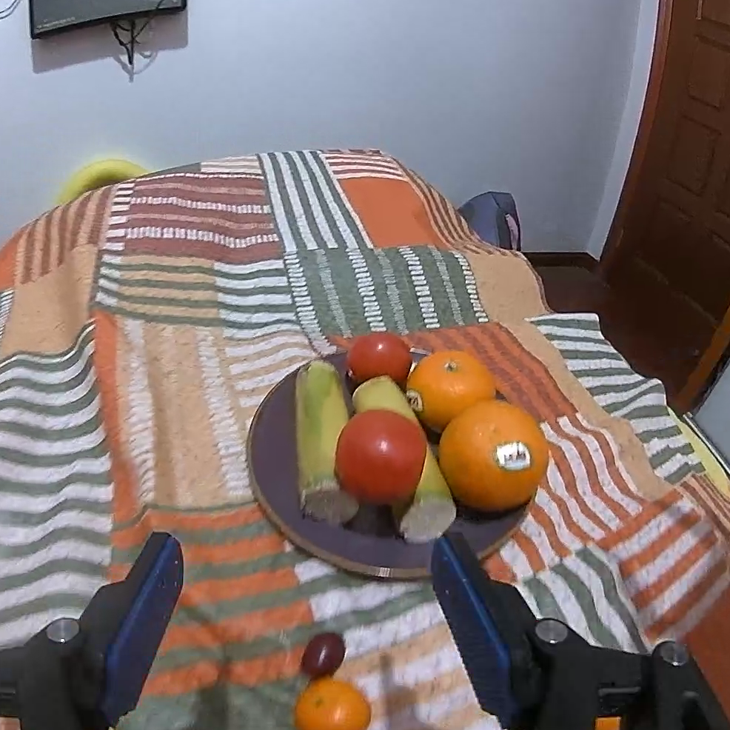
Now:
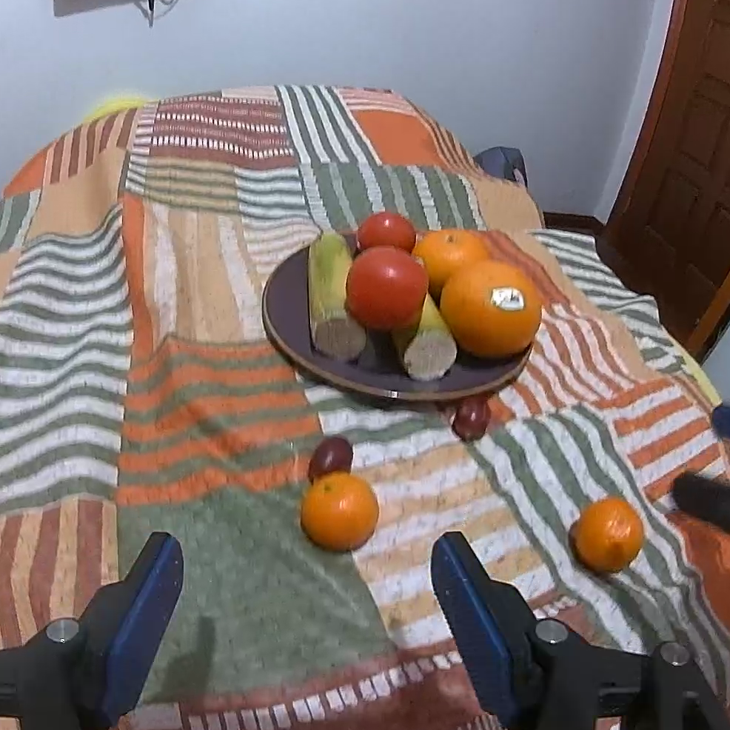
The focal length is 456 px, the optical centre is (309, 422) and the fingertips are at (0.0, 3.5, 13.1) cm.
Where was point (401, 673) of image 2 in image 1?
out of view
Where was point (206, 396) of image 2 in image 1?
[191, 582]
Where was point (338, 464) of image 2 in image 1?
[331, 663]
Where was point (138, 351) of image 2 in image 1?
[118, 511]
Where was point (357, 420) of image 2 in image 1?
[351, 600]
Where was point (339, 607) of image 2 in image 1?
out of view
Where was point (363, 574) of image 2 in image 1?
out of view
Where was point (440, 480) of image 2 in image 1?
[435, 662]
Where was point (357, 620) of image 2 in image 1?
out of view
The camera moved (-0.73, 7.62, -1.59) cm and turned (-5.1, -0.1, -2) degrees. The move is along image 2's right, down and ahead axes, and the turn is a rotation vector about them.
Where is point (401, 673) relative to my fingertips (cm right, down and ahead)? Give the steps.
In image 1: out of view, so can't triangulate
Depth ≈ 15.5 cm
Right of the camera ≈ 3.6 cm
Down from the camera ≈ 9.7 cm
Offset = (right, down, depth) − fingertips = (3.6, 9.7, 15.5) − (0.0, 3.5, 13.1) = (3.6, 6.2, 2.4) cm
Is that point where the fingertips would close? no
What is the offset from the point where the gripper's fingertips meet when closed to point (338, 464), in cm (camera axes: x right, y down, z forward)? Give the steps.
In image 1: (331, 663)
Lens distortion: too large to triangulate
Depth ≈ 21.8 cm
Right of the camera = (x − centre x) × depth ÷ focal length = (338 − 309) × 21.8 ÷ 456 = 1.4 cm
Down from the camera = (y − centre y) × depth ÷ focal length = (464 − 422) × 21.8 ÷ 456 = 2.0 cm
Offset = (right, down, depth) − fingertips = (1.4, 2.0, 21.8) − (0.0, 3.5, 13.1) = (1.4, -1.5, 8.7) cm
Is that point where the fingertips would close? no
